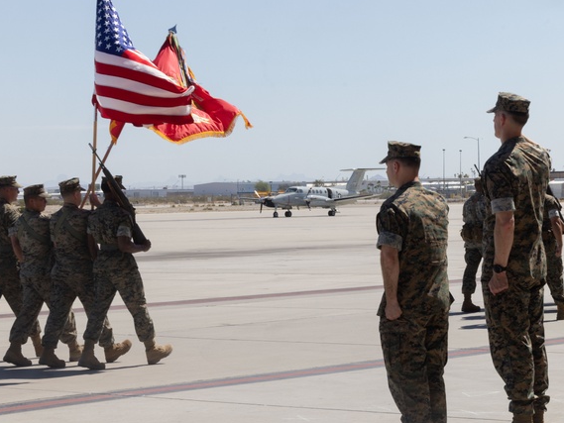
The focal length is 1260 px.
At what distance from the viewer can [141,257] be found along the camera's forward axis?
3229cm

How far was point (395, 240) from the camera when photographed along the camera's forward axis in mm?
7124

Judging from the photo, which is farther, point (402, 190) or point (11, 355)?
point (11, 355)

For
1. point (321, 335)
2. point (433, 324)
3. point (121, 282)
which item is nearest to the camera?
point (433, 324)

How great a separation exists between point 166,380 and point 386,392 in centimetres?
212

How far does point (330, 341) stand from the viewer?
13290 millimetres

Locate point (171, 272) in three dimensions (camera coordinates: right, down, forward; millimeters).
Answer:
(-2275, 1271, 26013)

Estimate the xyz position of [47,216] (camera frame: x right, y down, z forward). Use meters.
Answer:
(-2.31, 0.05, 12.38)

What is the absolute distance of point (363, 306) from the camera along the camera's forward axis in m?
17.2

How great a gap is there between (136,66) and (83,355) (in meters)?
3.32

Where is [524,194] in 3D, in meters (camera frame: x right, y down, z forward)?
(1.45, -0.10, 7.49)

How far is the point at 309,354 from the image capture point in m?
12.3

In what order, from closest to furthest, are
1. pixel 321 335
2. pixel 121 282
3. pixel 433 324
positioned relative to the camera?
pixel 433 324 < pixel 121 282 < pixel 321 335

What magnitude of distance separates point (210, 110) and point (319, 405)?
730cm

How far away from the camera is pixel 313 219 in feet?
232

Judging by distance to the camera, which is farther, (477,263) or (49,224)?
(477,263)

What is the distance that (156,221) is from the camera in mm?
73787

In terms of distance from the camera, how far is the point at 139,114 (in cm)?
1345

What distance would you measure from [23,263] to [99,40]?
2.77m

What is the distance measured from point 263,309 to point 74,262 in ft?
18.8

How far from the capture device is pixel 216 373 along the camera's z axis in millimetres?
11123

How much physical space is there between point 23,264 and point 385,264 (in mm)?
5965

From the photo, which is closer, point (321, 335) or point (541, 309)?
point (541, 309)
